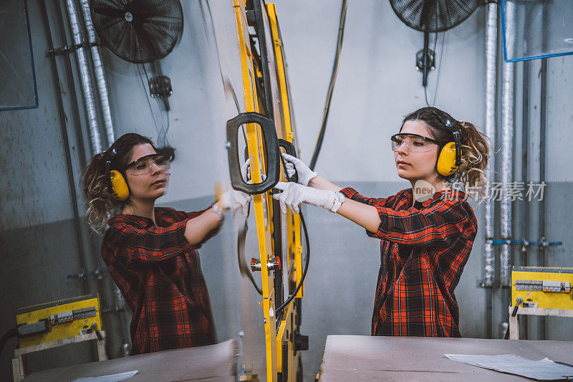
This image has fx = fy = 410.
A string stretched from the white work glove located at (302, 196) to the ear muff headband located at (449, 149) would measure 0.52 m.
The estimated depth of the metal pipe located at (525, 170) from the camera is 1.52 m.
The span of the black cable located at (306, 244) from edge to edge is 0.01 m.
